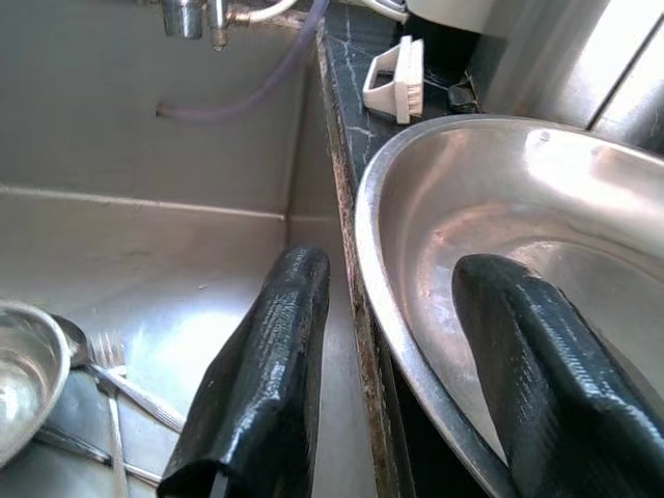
1. What depth does the camera see the big steel basin @ column 498, row 208 at? Give it in m.
0.184 meters
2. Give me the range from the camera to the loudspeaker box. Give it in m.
I don't see any loudspeaker box in this image.
3. Find the fork and give the pixel.
column 116, row 440
